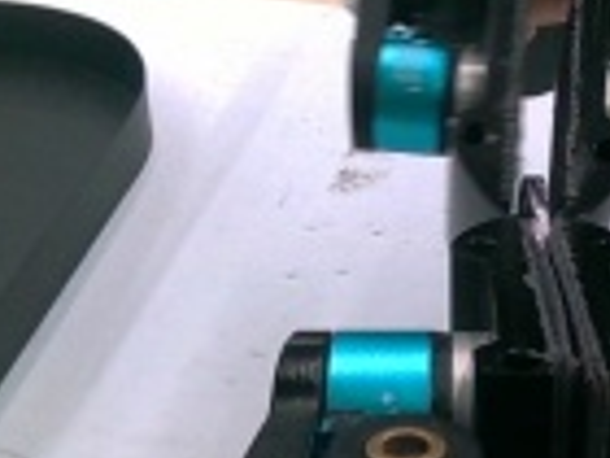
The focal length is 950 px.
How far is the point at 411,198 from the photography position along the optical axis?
0.405 meters

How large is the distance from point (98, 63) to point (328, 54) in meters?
0.115

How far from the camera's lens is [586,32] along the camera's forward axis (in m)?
0.153

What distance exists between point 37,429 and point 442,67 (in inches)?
8.58

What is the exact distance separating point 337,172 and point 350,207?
2.6cm

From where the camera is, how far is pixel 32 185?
1.348 feet

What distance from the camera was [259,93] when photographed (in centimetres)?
46.9

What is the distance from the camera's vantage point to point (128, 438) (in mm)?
309

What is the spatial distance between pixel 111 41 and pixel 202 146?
68 millimetres

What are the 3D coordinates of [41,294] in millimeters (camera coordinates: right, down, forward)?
(-90, 23, 344)

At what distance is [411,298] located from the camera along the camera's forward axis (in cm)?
35.6

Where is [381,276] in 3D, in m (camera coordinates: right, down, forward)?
(0.030, 0.019, 0.365)

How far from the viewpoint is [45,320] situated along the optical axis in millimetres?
350

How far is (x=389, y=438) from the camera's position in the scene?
7.3 centimetres

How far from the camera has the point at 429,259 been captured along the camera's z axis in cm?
37.4

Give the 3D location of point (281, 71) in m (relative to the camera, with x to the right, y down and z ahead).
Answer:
(-0.010, -0.078, 0.484)
